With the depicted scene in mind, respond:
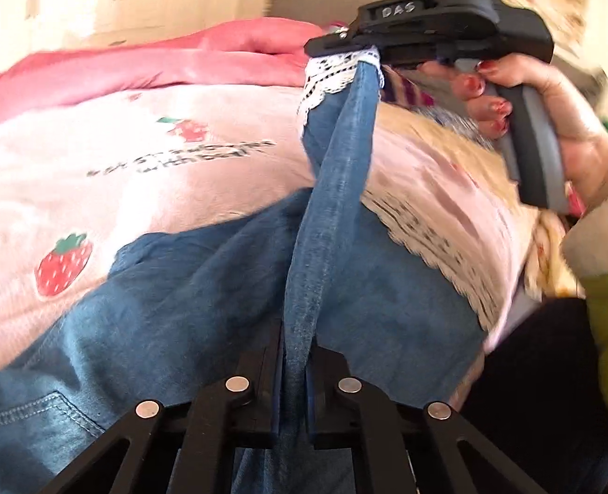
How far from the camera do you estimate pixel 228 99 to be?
51.5 centimetres

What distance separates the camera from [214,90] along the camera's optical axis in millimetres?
551

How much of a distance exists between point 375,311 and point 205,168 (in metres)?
0.242

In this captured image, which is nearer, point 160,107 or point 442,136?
point 160,107

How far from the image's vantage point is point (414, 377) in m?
0.165

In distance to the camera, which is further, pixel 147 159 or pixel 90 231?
pixel 147 159

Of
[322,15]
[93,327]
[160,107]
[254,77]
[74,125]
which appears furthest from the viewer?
[322,15]

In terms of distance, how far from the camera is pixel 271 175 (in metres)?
0.323

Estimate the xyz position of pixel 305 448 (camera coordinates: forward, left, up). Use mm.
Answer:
(113, -2, -96)

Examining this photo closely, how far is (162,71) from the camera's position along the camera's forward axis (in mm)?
543

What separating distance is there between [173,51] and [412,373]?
2.652 feet

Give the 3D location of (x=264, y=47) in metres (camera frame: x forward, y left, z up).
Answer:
(0.909, 0.141, 0.772)

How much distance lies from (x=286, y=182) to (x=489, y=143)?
1013mm

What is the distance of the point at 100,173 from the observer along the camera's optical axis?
0.267 m

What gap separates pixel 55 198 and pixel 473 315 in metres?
0.430

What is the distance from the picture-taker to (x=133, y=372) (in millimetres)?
105

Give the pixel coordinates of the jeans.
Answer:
[207,317]

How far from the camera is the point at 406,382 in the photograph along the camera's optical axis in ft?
0.526
